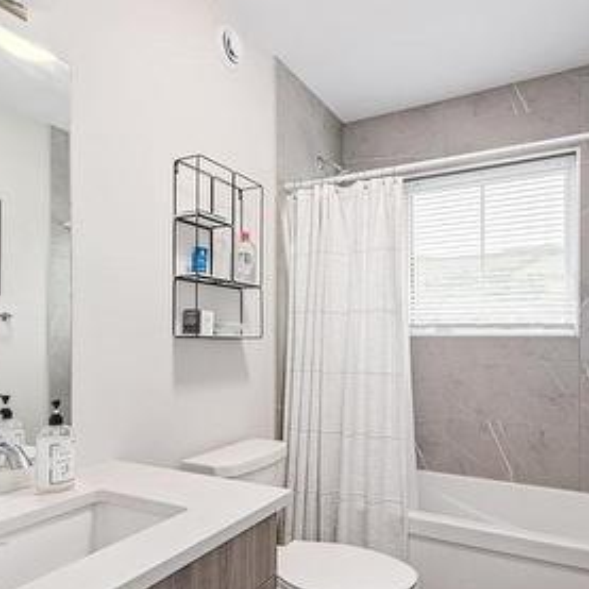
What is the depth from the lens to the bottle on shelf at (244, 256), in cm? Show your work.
Opposite edges: (247, 229), (244, 283)
Actual span parallel to the image plane ≈ 21.2 cm
Apparent span = √((247 - 244)² + (283 - 229)²) = 54 px
Focal length ≈ 480 px
Distance = focal length · actual span / apparent span = 480 · 21.2 / 54 = 188.4 cm
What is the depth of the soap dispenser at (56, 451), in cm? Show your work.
Opposite edges: (54, 400), (54, 491)
Actual span parallel to the image plane ≈ 21.8 cm
Apparent span = 491 - 400 = 91 px
Distance = focal length · actual span / apparent span = 480 · 21.8 / 91 = 115.0 cm
